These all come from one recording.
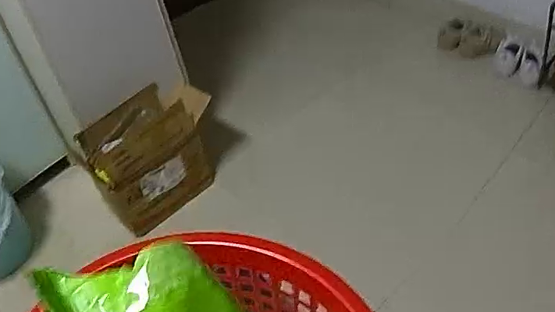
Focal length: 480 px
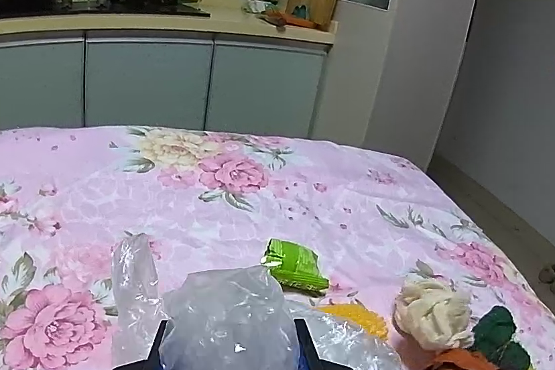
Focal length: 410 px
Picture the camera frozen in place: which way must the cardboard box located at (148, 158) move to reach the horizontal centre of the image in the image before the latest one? right
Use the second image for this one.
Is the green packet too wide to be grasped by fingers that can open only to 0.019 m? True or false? true
